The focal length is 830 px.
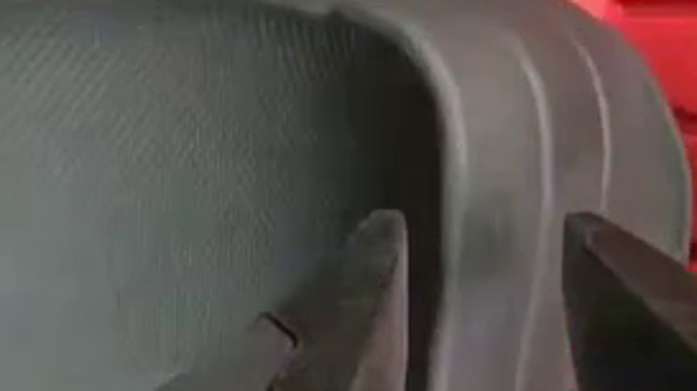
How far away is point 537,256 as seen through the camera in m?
0.153

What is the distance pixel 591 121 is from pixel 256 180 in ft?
0.279

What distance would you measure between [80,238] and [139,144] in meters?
0.026

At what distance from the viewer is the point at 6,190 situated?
197 mm

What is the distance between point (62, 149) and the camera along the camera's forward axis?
198 mm

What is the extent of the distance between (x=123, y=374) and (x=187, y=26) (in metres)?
0.087

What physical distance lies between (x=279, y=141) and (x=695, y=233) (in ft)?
0.360

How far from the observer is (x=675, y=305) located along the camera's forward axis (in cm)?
7.6

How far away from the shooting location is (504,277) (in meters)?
0.143

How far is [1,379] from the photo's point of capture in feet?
0.674

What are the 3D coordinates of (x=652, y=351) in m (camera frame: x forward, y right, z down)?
(0.076, 0.028, 0.014)

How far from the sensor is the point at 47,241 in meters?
0.202

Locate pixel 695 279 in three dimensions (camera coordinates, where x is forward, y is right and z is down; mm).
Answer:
(81, 35, 8)

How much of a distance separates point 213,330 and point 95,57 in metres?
0.074

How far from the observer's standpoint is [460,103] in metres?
0.131

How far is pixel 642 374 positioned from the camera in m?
0.079

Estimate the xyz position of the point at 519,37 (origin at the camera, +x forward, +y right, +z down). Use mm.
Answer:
(156, 33, -31)
